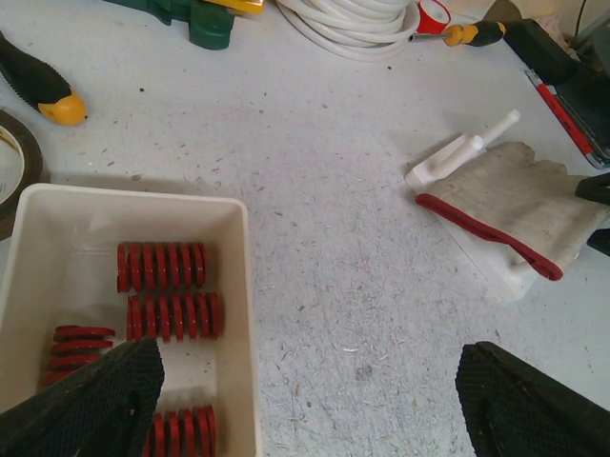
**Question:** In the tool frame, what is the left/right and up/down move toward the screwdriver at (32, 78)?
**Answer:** left: 0.191 m; up: 0.059 m

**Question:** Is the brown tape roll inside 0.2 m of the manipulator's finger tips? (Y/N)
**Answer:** N

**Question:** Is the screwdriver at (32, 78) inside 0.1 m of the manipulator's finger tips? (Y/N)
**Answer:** N

